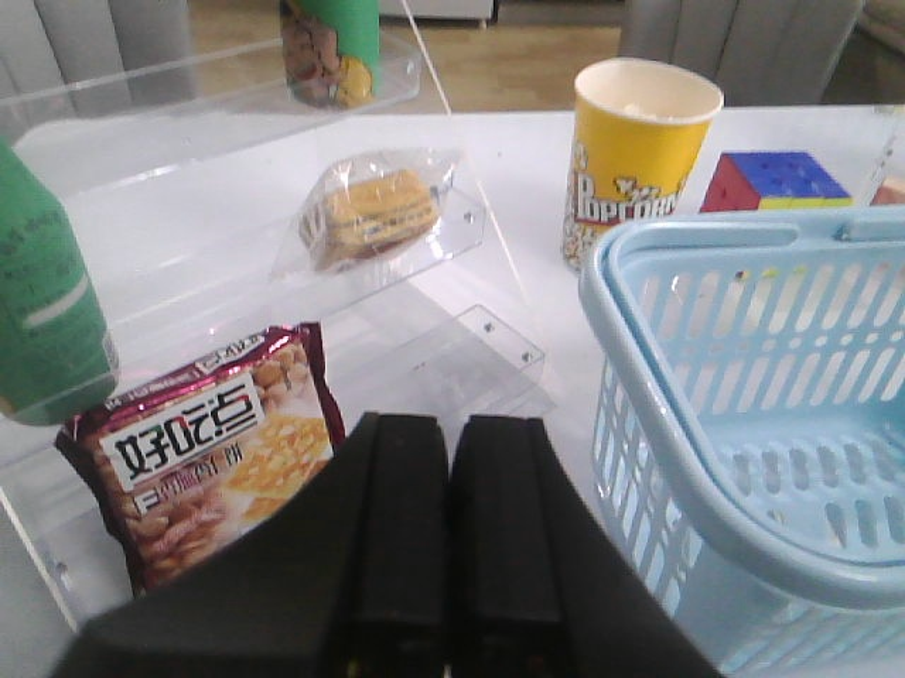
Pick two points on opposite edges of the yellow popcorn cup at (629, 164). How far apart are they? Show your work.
True size ≈ 9.7 cm
Edges: (571, 160), (690, 169)
Apparent size = √((690 - 571)² + (169 - 160)²) = 119 px
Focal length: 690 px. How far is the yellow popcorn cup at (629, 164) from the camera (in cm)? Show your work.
Depth = focal length × true size / apparent size = 690 × 9.7 / 119 = 56.2 cm
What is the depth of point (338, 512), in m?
0.085
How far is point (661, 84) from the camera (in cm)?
60.6
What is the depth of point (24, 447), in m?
0.362
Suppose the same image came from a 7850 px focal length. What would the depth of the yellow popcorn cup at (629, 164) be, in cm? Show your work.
Depth = focal length × true size / apparent size = 7850 × 9.7 / 119 = 639.9 cm
